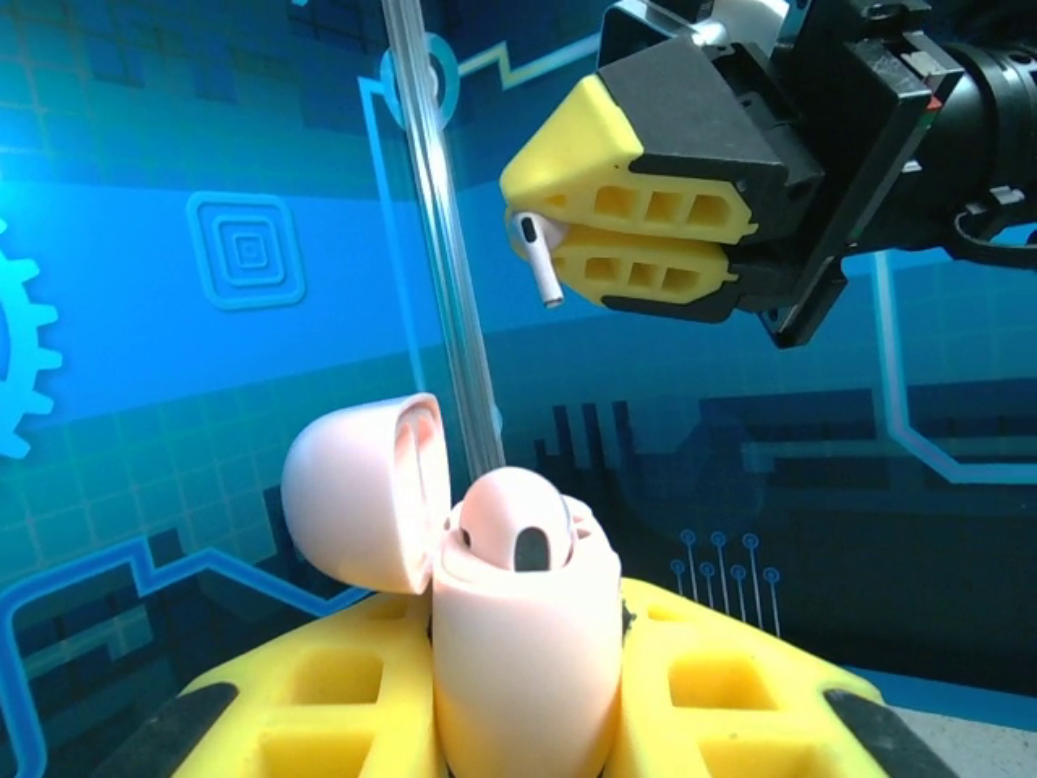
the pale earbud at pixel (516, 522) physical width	1.3 cm
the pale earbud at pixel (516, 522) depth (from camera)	6.6 cm
